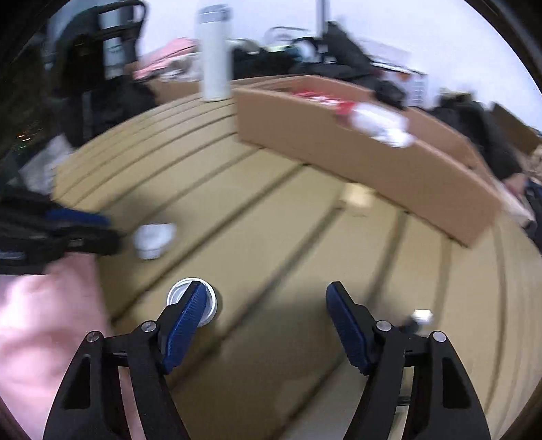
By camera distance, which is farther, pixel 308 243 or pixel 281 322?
pixel 308 243

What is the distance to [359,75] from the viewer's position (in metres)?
0.437

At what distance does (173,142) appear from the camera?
250 mm

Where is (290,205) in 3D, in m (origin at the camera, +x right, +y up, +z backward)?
(0.016, 0.012, -0.173)

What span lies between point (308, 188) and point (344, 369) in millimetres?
149

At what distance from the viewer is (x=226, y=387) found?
8.2 cm

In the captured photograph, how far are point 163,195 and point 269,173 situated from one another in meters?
0.103

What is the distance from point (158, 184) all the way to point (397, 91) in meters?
0.839

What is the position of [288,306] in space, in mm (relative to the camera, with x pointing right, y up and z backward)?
(11, -51, -116)

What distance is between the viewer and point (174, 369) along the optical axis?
0.278 ft

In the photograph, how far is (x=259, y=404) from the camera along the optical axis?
76mm

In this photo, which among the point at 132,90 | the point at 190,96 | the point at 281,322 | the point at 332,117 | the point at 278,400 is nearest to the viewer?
the point at 278,400

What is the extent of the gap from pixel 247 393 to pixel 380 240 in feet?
0.467

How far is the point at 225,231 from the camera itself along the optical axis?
0.497ft

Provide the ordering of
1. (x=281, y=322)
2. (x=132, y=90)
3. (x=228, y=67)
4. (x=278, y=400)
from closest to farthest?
1. (x=278, y=400)
2. (x=281, y=322)
3. (x=228, y=67)
4. (x=132, y=90)

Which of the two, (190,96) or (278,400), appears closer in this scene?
(278,400)

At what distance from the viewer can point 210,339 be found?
0.326 ft

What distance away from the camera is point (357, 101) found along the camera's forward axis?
29.7 centimetres

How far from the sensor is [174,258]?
0.133 m

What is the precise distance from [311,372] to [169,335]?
0.075 metres

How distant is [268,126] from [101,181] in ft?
0.690

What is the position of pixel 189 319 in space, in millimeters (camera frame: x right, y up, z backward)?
(-37, -46, -83)

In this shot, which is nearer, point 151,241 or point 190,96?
point 151,241
